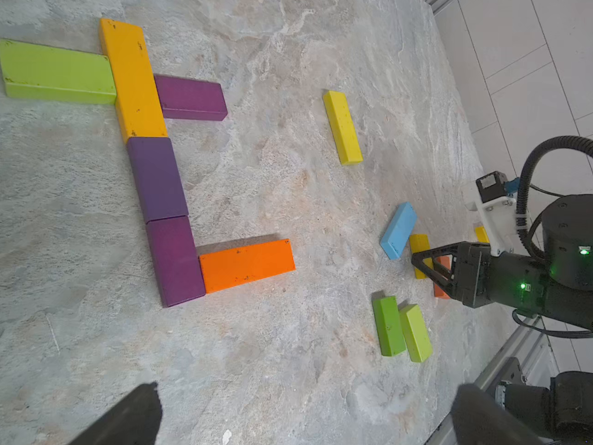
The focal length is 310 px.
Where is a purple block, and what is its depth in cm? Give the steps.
Location: (190, 98)
Edges: (159, 96), (224, 100)
Span in pixels = sqrt((224 - 159)**2 + (100 - 96)**2) = 65 px
Real span ~ 5.4 cm
Depth = focal length * real span / span in pixels = 310 * 5.4 / 65 = 25.8 cm
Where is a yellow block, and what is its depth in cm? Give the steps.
Location: (141, 121)
Edges: (119, 21), (145, 136)
Span in pixels = sqrt((145 - 119)**2 + (136 - 21)**2) = 118 px
Real span ~ 8.7 cm
Depth = focal length * real span / span in pixels = 310 * 8.7 / 118 = 22.9 cm
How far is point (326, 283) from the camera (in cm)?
32.2
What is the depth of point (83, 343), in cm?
18.9
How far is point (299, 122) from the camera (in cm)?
35.3
